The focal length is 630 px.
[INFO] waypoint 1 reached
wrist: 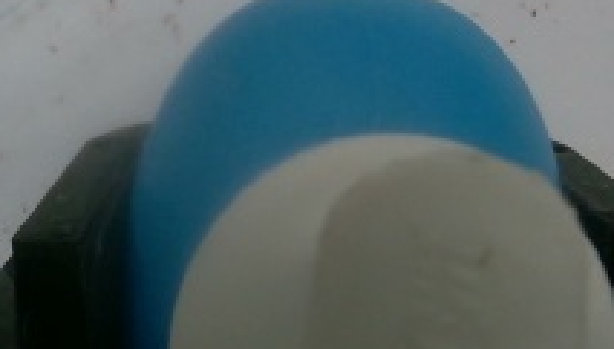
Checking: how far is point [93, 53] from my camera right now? 22.4 cm
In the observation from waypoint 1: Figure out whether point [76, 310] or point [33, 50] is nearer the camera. point [76, 310]
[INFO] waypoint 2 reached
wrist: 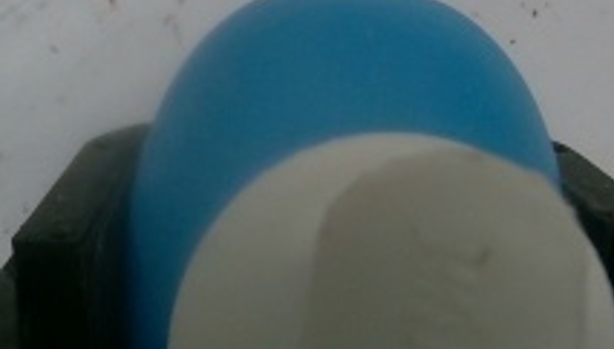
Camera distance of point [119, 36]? 22.4 cm
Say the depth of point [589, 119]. 23.9 cm
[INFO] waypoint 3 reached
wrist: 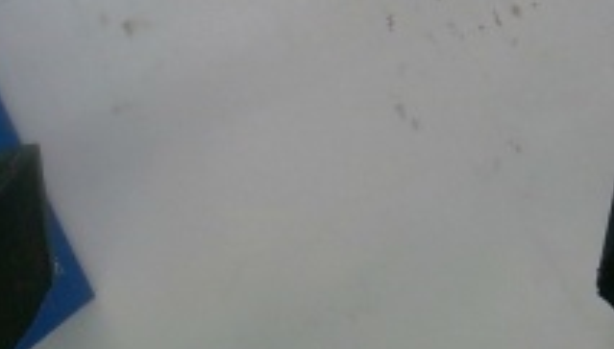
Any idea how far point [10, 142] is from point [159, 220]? 8.3 cm
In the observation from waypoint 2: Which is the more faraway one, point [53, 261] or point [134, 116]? point [134, 116]
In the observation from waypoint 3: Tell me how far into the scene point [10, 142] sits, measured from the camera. 29.4 cm
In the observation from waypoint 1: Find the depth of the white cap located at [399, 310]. 5.9 cm
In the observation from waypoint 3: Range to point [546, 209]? 32.5 cm
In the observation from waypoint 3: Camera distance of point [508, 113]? 32.0 cm
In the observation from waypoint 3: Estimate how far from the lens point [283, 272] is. 32.1 cm
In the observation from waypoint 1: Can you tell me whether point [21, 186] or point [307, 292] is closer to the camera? point [307, 292]
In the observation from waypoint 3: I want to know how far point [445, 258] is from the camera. 32.4 cm
